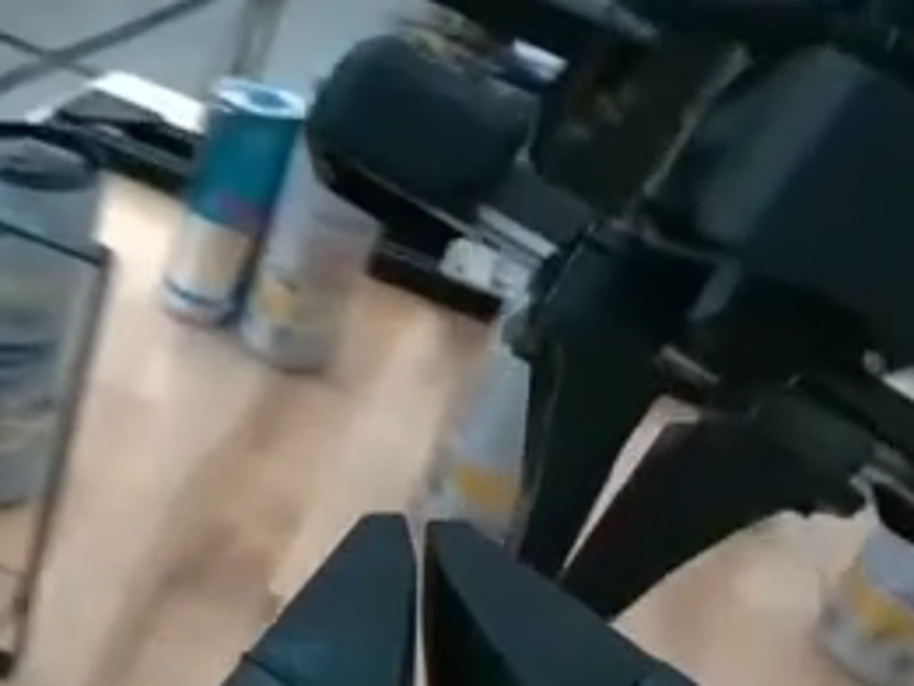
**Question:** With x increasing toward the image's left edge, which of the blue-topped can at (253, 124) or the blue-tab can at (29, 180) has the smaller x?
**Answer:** the blue-topped can

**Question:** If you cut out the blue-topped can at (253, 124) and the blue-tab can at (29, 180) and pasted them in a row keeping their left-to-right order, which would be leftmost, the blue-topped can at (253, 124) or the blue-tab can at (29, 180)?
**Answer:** the blue-tab can

